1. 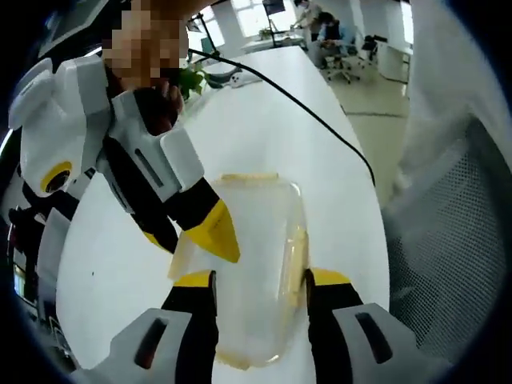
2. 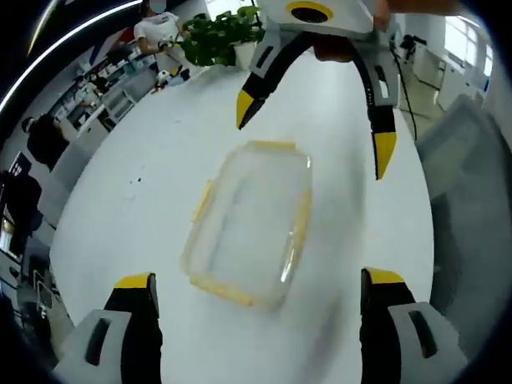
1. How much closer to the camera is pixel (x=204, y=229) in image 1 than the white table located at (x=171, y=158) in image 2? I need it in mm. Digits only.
274
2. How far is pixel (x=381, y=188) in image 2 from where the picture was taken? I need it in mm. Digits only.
227
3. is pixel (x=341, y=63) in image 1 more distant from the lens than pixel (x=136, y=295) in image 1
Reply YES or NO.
YES
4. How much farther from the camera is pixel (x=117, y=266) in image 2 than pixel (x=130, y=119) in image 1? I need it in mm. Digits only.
190
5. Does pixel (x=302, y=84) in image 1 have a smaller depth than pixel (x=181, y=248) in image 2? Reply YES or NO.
NO
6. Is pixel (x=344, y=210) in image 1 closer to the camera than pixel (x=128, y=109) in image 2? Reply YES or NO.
YES
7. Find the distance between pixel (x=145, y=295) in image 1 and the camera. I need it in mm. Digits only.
194
